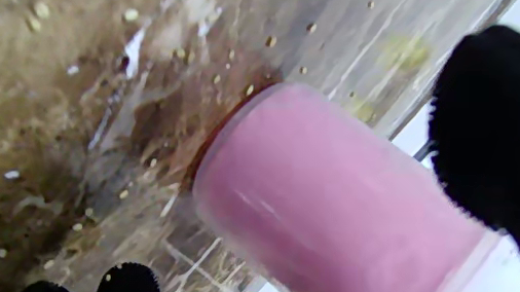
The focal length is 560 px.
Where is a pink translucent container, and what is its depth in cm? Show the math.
Position in the image: (325, 205)
Edges: (274, 281), (401, 151)
Size in pixels = √((401 - 274)² + (281 - 151)²) = 182 px
True size ≈ 5.4 cm
Depth = focal length × true size / size in pixels = 560 × 5.4 / 182 = 16.6 cm
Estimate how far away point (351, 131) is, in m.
0.17
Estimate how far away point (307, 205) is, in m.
0.16
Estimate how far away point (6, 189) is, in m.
0.12
